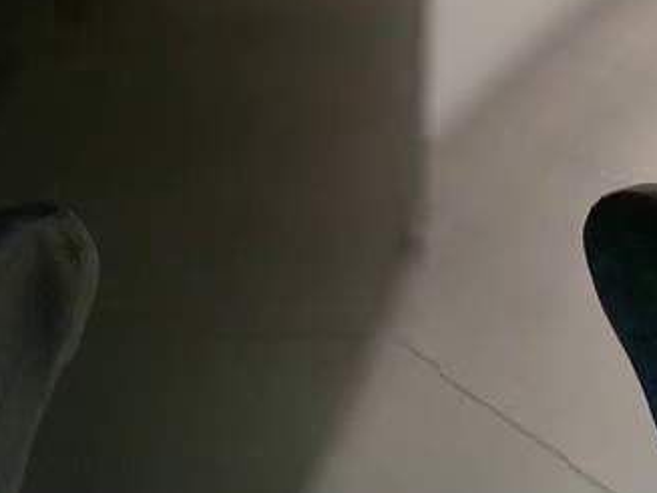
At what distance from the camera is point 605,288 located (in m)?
0.101

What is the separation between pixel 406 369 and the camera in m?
0.846

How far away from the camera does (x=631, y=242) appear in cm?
9.5

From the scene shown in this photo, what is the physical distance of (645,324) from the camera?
0.306 ft

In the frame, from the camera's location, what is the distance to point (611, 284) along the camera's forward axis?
0.328ft

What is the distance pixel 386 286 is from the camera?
866mm

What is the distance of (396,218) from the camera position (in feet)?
2.924

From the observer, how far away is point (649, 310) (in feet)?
0.302

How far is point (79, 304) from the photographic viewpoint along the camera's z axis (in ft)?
0.337
